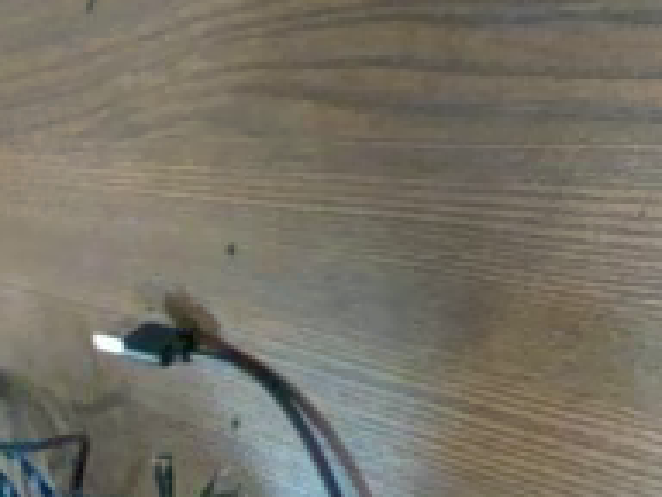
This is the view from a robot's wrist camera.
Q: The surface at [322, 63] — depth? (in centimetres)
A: 30.1 centimetres
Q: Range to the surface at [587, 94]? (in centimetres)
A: 22.7 centimetres
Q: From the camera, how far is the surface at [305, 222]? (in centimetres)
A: 31.5 centimetres
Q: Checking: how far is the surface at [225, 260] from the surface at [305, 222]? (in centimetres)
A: 4.4 centimetres
